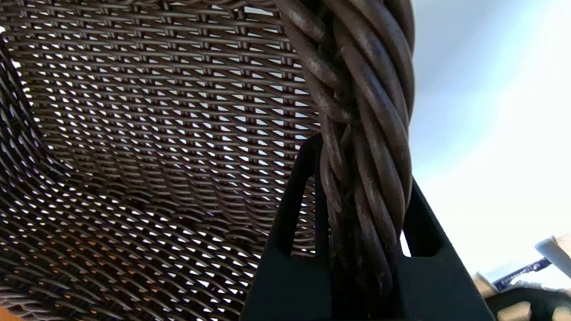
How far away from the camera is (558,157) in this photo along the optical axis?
25.7 cm

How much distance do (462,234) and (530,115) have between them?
11.9 centimetres

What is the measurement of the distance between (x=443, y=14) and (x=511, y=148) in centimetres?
11.7

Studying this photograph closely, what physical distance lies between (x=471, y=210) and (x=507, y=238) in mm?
42

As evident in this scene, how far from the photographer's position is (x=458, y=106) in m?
0.265

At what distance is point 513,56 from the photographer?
0.782 ft

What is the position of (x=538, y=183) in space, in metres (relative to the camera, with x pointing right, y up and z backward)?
(0.204, -0.019, -0.270)

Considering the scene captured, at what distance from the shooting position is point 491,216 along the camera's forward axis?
29.5 centimetres

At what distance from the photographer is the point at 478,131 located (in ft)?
0.878

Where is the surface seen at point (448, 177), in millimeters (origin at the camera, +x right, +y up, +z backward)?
(139, -15, -292)

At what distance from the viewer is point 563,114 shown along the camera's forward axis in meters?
0.243

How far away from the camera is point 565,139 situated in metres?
0.250

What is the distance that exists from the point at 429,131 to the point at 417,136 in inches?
0.40

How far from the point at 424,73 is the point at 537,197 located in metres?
0.140

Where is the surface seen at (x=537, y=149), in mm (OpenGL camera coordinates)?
(195, 8, -260)

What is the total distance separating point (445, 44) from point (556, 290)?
9.75 inches

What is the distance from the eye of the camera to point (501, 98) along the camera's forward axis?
0.252 meters

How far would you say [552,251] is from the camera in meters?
0.291
